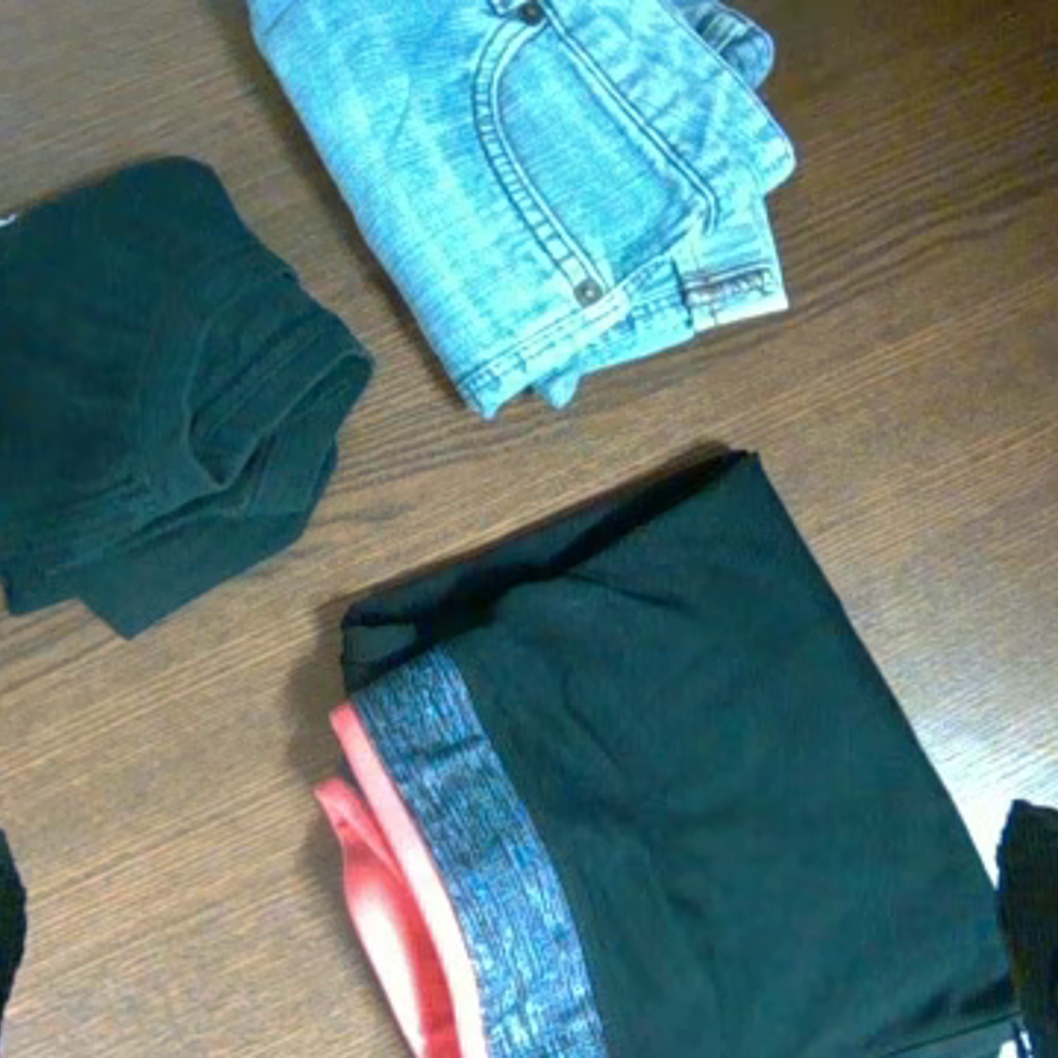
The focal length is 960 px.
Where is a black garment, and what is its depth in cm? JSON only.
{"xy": [110, 371], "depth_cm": 33.6}
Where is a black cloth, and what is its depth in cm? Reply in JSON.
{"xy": [697, 730], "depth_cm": 33.5}
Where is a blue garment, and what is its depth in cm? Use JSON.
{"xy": [553, 145], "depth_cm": 35.0}
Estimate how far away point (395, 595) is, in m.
0.356
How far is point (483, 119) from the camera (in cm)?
35.0
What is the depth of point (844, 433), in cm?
37.7
